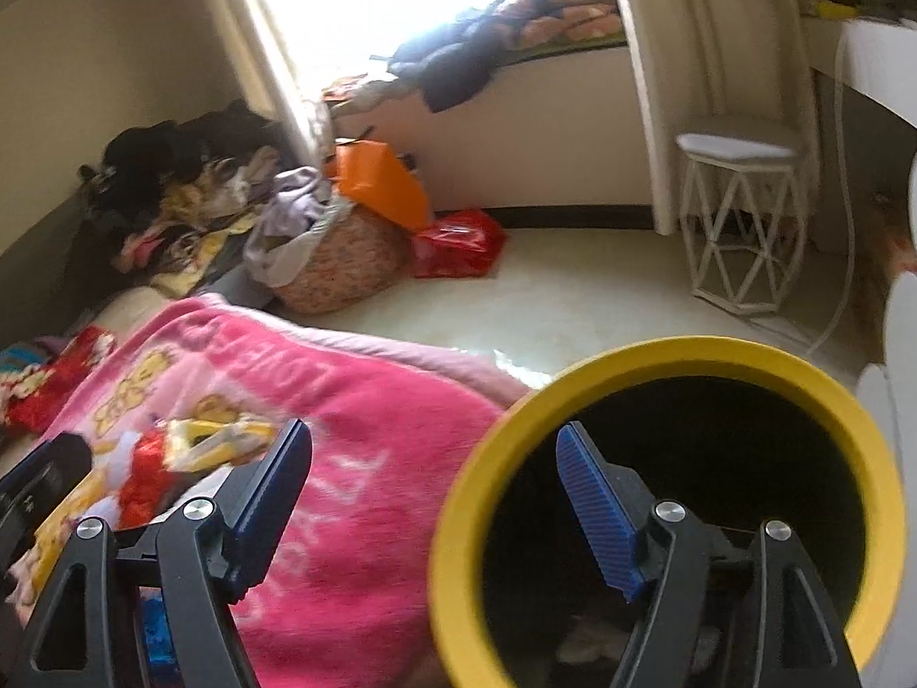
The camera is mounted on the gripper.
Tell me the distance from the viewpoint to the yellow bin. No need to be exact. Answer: Roughly 223 mm.
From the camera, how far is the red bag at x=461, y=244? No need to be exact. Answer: Roughly 1435 mm.
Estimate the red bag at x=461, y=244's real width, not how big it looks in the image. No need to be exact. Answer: Roughly 349 mm.
